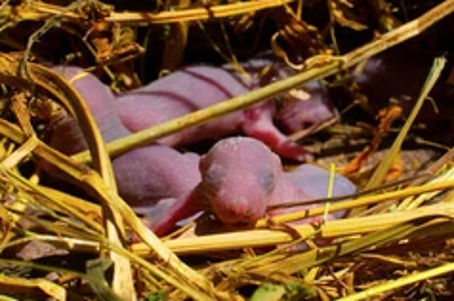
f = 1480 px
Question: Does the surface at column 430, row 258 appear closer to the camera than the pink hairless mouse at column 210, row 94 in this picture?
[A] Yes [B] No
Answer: [A]

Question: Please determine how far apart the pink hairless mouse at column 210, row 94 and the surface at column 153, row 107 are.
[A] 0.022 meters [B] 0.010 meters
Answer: [B]

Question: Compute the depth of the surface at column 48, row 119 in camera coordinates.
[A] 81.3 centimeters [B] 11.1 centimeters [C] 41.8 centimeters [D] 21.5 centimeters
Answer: [D]

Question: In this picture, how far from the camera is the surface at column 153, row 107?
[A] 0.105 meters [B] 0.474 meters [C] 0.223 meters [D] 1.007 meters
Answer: [C]

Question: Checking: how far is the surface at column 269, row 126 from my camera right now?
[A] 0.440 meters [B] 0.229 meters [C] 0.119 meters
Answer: [B]

